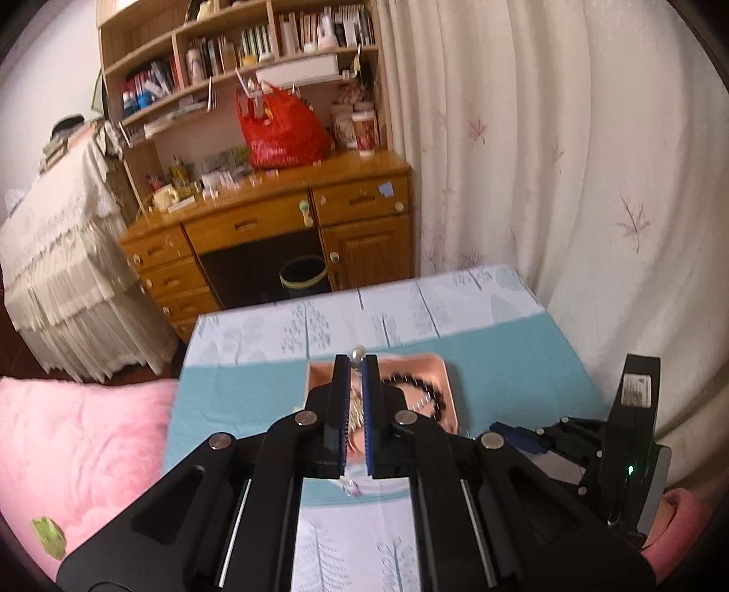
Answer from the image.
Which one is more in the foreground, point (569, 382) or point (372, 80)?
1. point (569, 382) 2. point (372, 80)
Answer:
1
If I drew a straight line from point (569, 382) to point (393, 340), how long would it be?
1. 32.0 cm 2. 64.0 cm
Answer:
1
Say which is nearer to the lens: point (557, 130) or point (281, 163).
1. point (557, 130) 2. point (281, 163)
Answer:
1
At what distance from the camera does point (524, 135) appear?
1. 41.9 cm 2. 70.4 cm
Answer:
1
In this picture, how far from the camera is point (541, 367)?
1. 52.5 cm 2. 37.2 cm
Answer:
2
